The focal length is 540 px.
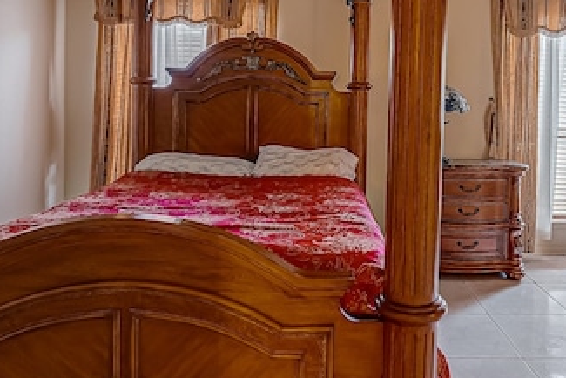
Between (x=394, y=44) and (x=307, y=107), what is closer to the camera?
(x=394, y=44)

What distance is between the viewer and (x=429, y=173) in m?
1.23

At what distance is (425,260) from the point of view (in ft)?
4.15

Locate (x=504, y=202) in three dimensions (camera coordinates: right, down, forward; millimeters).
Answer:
(1657, 102, 3921)

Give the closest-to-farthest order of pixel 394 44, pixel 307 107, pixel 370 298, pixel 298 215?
pixel 394 44 < pixel 370 298 < pixel 298 215 < pixel 307 107

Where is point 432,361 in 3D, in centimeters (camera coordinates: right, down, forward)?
(36, 40, 131)

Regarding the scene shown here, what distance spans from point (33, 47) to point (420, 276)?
3.60 m

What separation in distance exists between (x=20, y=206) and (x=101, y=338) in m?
2.84

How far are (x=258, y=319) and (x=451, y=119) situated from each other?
3402 mm

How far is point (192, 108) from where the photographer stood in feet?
12.3

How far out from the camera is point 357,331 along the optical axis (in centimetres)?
139

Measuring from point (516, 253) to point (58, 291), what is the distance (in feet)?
11.1

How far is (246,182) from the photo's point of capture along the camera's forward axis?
3.14 m

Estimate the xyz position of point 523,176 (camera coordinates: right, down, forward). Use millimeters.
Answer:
(1843, -92, 3979)

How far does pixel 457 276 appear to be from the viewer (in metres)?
4.04

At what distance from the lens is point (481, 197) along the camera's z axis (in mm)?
3908

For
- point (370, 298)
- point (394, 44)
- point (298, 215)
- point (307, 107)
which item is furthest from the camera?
point (307, 107)

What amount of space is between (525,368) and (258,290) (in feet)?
6.02

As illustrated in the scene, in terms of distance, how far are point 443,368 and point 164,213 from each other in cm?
121

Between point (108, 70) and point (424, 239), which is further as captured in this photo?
point (108, 70)

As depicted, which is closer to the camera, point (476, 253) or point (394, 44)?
point (394, 44)

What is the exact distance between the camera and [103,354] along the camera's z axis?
4.84 ft

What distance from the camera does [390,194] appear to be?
4.13 ft
